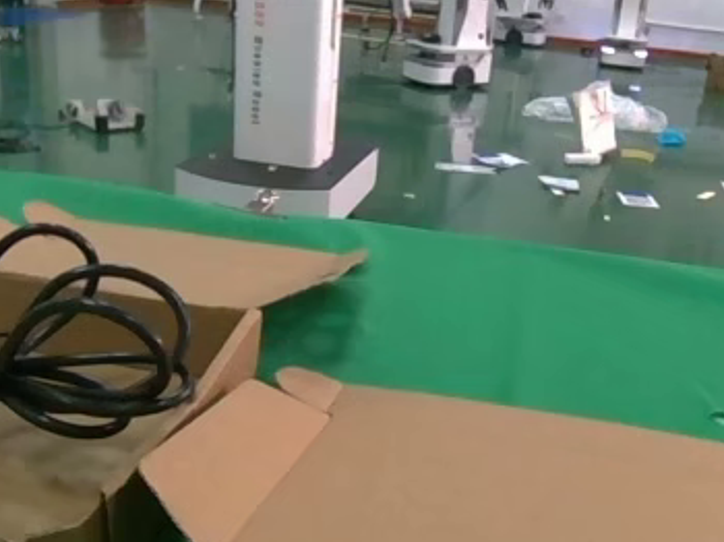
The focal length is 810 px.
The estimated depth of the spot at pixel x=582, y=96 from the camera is 4.31 m.
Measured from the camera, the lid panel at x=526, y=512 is 0.36 m away.
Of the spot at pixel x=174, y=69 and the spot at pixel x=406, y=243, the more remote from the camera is the spot at pixel x=174, y=69.
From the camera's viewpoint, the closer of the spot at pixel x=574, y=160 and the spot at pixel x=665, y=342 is the spot at pixel x=665, y=342.
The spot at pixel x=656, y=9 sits 6.59 m from the camera.
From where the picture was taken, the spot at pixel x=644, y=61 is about 6.63 m away.
